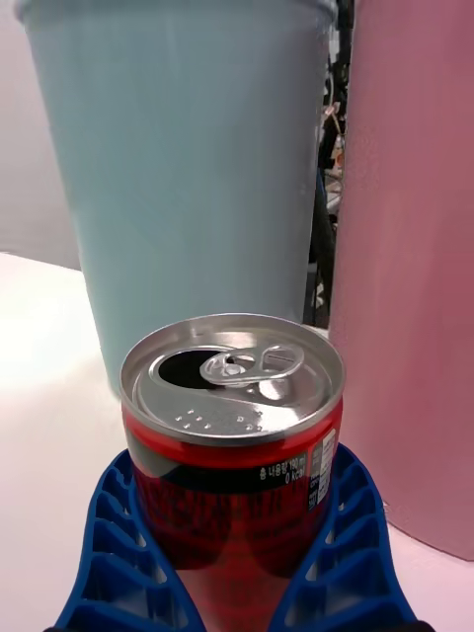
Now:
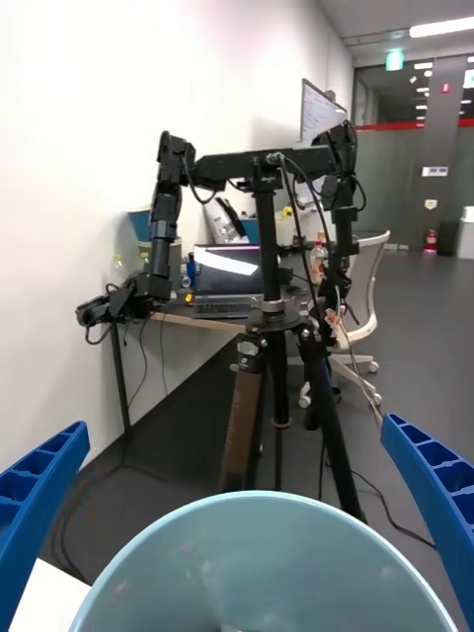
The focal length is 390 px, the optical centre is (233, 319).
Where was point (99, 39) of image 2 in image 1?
out of view
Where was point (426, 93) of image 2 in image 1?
out of view
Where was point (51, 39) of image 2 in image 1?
out of view
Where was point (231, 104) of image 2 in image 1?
out of view
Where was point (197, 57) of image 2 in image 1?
out of view
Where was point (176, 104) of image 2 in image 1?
out of view
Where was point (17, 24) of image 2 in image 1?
out of view
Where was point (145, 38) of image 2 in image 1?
out of view
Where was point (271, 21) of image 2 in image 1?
out of view
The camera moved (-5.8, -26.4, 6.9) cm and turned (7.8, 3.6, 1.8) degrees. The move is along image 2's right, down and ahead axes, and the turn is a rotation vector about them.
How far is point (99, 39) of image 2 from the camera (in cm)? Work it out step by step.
In image 1: out of view, so can't triangulate
Depth: about 146.1 cm
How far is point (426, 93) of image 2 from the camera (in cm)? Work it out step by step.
In image 1: out of view, so can't triangulate
Depth: about 557.2 cm
